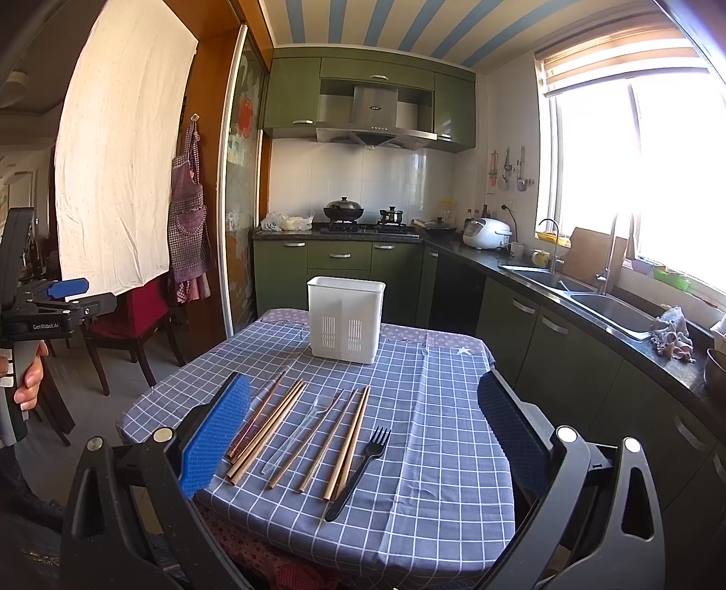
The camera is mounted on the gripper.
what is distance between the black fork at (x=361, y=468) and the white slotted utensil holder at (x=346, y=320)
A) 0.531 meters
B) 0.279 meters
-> B) 0.279 meters
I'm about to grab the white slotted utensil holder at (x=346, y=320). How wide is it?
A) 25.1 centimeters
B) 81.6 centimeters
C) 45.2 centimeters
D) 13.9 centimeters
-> D) 13.9 centimeters
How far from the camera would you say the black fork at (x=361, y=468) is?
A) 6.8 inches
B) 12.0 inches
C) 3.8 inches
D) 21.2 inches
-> B) 12.0 inches
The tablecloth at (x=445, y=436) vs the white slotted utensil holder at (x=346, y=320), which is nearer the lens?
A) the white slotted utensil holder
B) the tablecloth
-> B) the tablecloth
